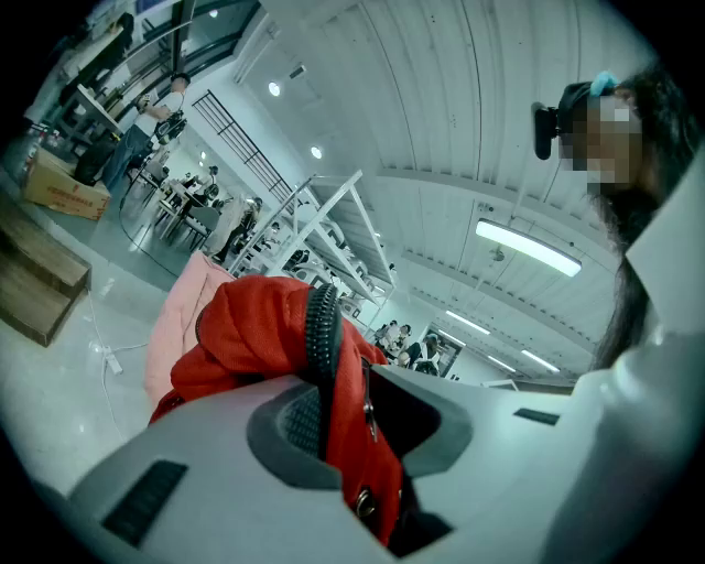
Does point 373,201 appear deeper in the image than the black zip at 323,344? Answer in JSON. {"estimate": true}
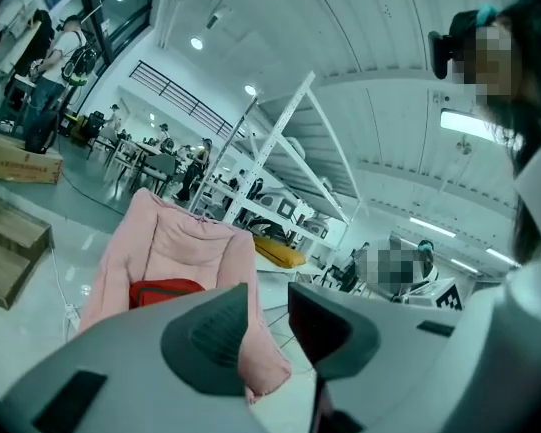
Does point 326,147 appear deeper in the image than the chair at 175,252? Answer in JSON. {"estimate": true}
